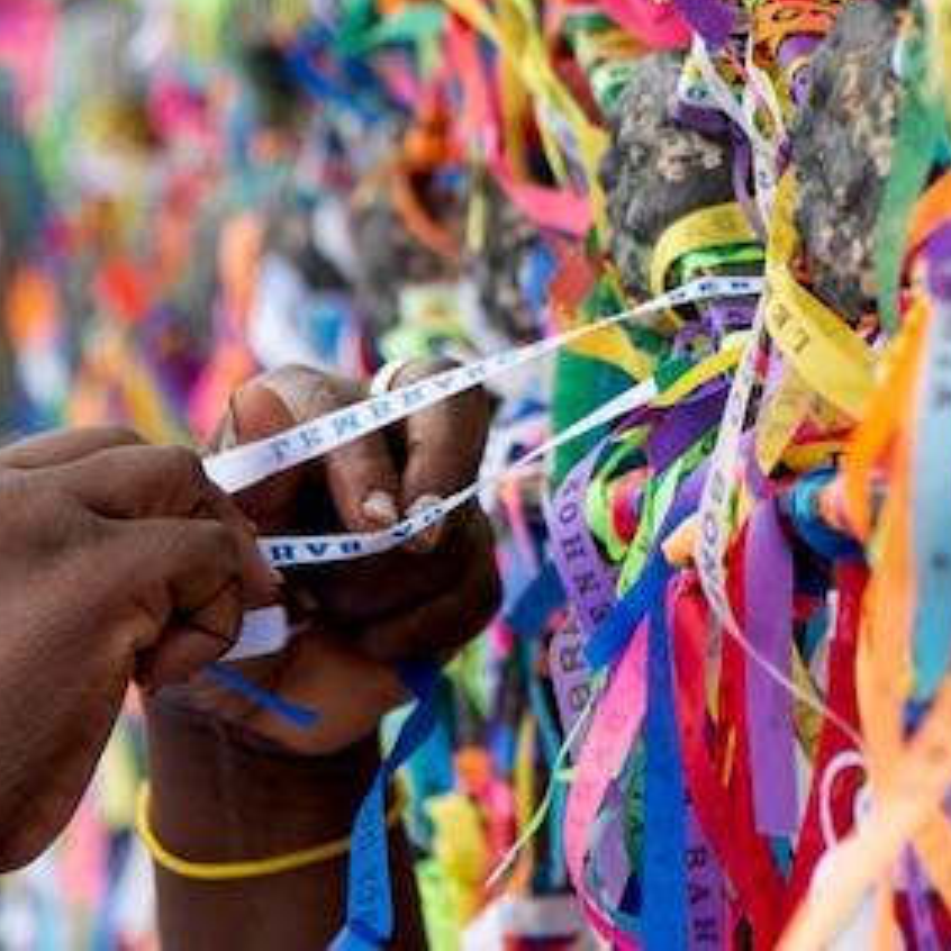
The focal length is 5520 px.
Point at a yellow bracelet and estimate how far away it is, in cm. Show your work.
Location: (237, 868)
Endpoints: (143, 844), (396, 821)
Apparent size = sqrt((396 - 143)^2 + (844 - 821)^2) = 254 px
Real size: about 6.8 cm
Distance from the camera = focal length * real size / apparent size = 5520 * 6.8 / 254 = 147.8 cm
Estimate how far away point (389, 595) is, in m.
1.452
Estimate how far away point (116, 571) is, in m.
1.346
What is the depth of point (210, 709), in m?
1.459
